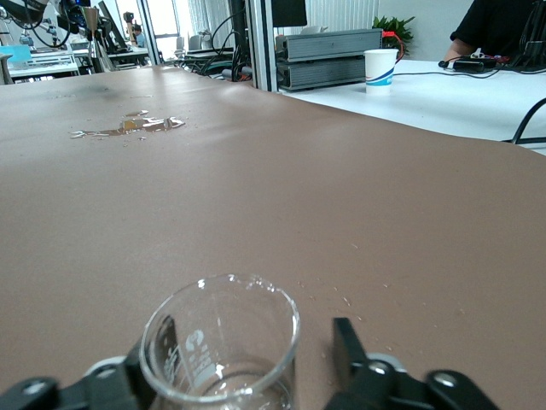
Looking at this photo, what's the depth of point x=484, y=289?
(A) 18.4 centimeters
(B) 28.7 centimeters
(A)
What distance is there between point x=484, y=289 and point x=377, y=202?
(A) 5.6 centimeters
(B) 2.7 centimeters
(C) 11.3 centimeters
(C)
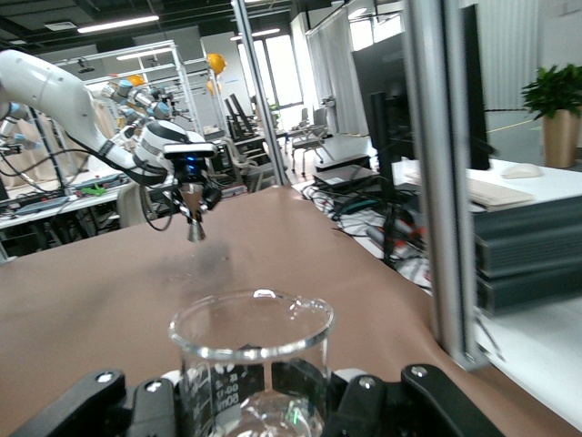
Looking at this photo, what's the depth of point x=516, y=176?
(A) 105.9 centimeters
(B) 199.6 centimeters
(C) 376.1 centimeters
(A)
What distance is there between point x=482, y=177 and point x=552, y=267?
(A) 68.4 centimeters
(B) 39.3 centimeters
(A)
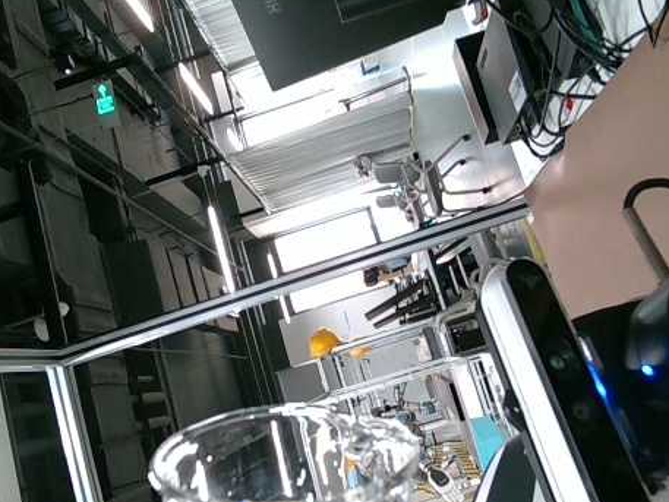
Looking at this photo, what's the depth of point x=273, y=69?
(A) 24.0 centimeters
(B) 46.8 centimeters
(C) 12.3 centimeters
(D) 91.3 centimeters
(D)
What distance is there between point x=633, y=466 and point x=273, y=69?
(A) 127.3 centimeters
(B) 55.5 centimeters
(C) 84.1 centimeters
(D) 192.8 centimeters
(C)
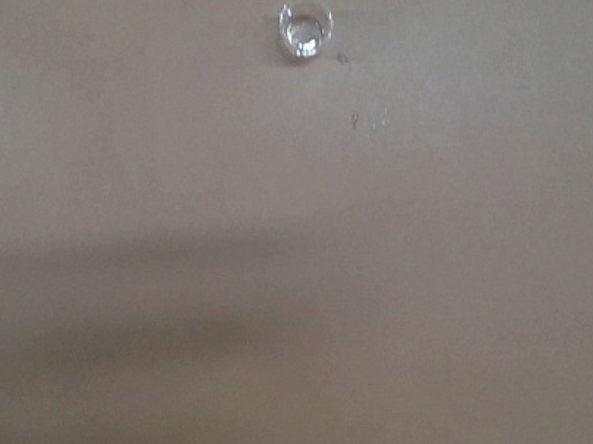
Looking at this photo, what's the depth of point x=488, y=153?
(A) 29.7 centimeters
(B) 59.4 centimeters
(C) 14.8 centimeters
(B)
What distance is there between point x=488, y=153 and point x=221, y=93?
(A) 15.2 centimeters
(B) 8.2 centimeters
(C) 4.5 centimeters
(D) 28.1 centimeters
(D)
